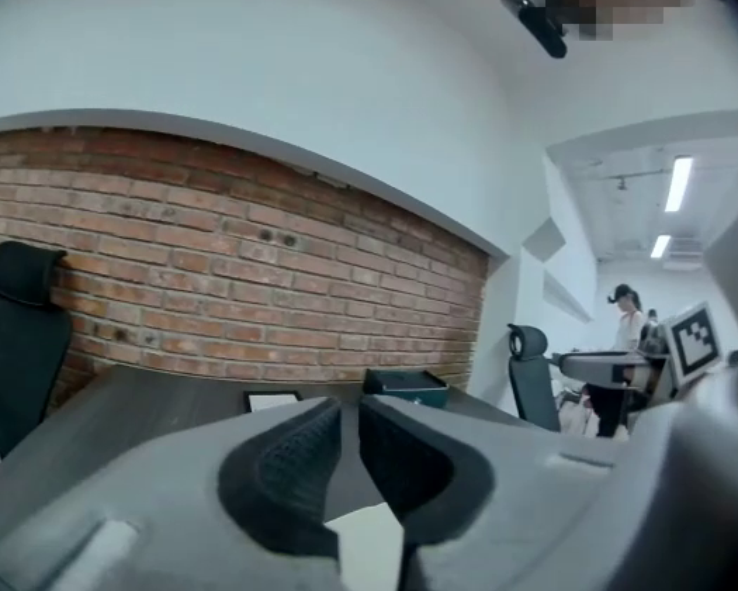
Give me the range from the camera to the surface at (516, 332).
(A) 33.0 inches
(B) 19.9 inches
A
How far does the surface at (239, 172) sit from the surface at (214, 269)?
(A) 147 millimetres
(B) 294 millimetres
B
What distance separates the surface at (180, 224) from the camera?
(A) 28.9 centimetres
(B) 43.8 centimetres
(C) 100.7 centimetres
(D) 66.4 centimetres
B
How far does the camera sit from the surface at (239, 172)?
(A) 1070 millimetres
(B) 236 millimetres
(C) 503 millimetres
C
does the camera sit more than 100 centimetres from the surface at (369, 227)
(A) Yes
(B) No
B
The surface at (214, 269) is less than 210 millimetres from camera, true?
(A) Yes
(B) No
B
